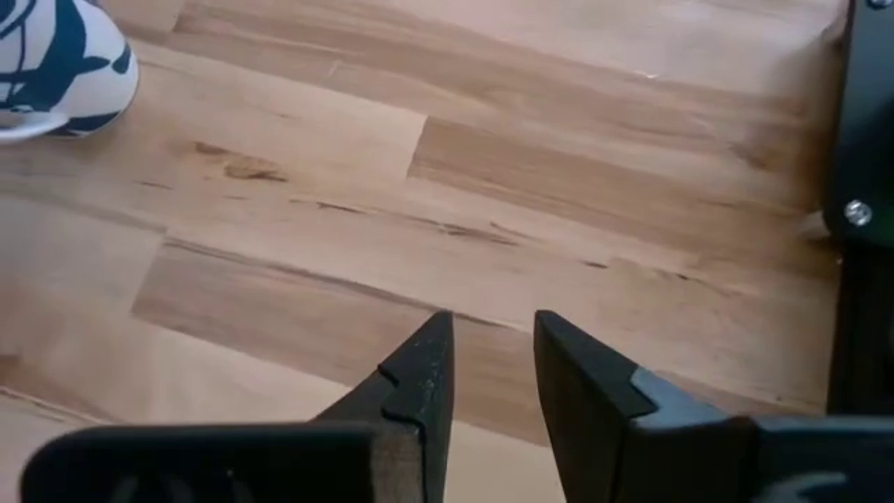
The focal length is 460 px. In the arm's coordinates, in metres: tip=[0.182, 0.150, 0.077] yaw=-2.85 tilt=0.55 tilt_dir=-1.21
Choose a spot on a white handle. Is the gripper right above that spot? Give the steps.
White handle: at (35, 123)
Where the gripper would land: (487, 334)
Gap right in the picture ~ -0.196 m
Gap up in the picture ~ 0.088 m
Picture right, in the arm's axes = (cos(yaw), sin(yaw)) = (cos(-2.85), sin(-2.85)) = (-0.958, -0.287)
Picture up, in the arm's axes = (-sin(yaw), cos(yaw)) = (0.287, -0.958)
Move = gap right * picture right + gap up * picture up = -0.196 * (-0.958, -0.287) + 0.088 * (0.287, -0.958) = (0.213, -0.028) m
Target = tip + move = (0.182, 0.150) + (0.213, -0.028) = (0.395, 0.122) m
Length of the move = sqrt(0.213**2 + (-0.028)**2) = 0.215 m
Lined up (within 0.02 m)? 0.215 >= 0.02, so no
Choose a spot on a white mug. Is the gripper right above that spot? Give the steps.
White mug: at (70, 71)
Where the gripper would land: (487, 334)
Gap right in the picture ~ -0.176 m
Gap up in the picture ~ 0.108 m
Picture right, in the arm's axes = (cos(yaw), sin(yaw)) = (cos(-2.85), sin(-2.85)) = (-0.958, -0.287)
Picture up, in the arm's axes = (-sin(yaw), cos(yaw)) = (0.287, -0.958)
Move = gap right * picture right + gap up * picture up = -0.176 * (-0.958, -0.287) + 0.108 * (0.287, -0.958) = (0.200, -0.053) m
Target = tip + move = (0.182, 0.150) + (0.200, -0.053) = (0.382, 0.097) m
Length of the move = sqrt(0.200**2 + (-0.053)**2) = 0.207 m
Lined up (within 0.02 m)? 0.207 >= 0.02, so no
